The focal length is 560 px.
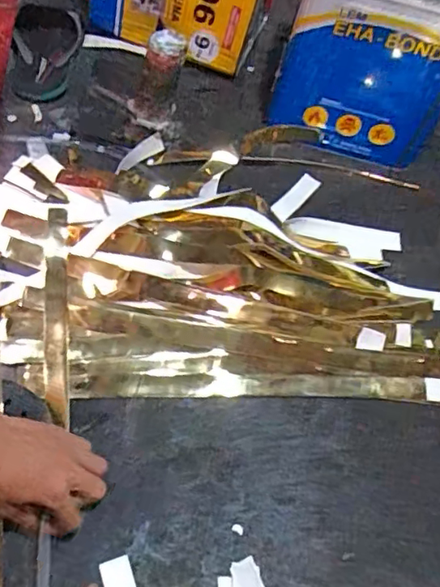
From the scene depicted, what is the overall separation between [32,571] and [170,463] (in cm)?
16.4

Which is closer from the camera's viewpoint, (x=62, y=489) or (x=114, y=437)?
(x=62, y=489)

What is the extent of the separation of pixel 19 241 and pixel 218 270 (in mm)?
245

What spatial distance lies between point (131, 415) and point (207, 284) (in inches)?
6.70

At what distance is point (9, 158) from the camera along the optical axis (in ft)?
2.342

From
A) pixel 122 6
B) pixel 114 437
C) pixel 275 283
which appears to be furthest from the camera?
pixel 122 6

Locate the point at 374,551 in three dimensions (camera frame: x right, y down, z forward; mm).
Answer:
(153, 257, 583)

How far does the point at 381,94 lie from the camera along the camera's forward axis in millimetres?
802

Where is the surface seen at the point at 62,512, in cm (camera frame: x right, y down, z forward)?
(-13.9, 19.3, 49.1)

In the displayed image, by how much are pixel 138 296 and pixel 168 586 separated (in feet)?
0.971

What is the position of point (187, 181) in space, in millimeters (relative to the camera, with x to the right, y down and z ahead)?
(-45, -152, 749)

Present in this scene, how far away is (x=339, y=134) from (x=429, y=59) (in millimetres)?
160

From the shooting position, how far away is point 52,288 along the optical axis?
2.100 feet

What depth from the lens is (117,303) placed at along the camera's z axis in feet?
2.101

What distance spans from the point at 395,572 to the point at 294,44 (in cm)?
65.3

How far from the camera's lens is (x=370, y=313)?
0.693m

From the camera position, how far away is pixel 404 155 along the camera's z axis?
83.6 cm

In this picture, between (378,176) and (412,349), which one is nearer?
(412,349)

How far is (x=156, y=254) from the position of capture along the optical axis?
2.120 ft

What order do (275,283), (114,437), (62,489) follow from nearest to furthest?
(62,489) → (114,437) → (275,283)

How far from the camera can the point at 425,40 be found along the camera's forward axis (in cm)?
67.8

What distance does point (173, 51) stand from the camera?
662 mm

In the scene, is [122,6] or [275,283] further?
[122,6]
